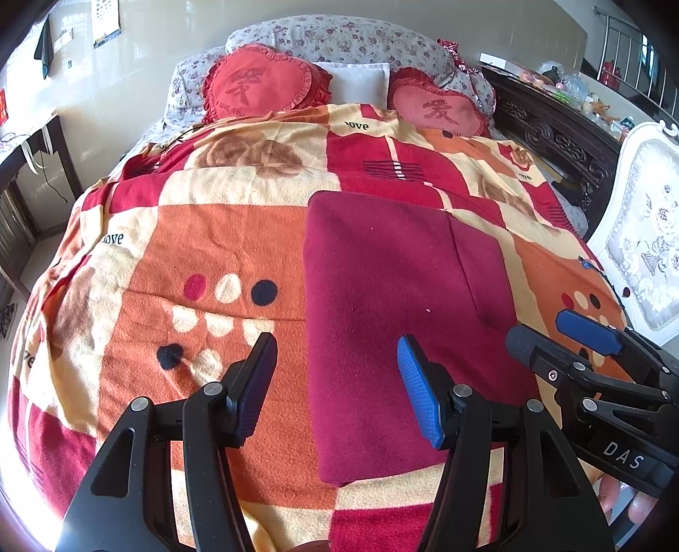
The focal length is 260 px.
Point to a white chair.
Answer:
(649, 238)

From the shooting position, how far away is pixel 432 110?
2.398 ft

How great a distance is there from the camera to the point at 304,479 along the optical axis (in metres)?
0.161

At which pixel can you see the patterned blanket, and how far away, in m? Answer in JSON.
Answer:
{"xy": [204, 238], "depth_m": 0.293}

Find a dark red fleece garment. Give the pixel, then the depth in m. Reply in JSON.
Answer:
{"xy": [382, 306], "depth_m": 0.192}

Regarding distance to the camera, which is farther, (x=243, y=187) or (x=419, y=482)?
(x=243, y=187)

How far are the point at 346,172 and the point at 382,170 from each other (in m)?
0.135

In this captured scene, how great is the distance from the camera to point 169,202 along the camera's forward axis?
29.9cm

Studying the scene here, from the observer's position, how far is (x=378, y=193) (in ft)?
1.043

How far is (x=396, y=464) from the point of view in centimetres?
13.2

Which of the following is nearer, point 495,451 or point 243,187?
point 495,451

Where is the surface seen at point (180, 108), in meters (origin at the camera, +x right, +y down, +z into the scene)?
(-0.573, -0.624, 0.684)

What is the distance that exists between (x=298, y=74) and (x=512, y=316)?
0.753 metres

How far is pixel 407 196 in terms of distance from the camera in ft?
1.040

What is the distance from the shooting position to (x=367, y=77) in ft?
2.188

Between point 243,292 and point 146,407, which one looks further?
point 243,292

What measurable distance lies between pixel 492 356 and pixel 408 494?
13.0 cm

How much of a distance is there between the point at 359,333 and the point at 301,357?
75 mm

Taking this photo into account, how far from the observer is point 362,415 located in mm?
149

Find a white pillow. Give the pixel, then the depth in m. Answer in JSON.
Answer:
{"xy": [361, 81], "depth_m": 0.662}

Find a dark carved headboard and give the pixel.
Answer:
(560,145)

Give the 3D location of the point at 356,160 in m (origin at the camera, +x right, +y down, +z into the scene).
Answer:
(0.038, -0.222, 0.460)
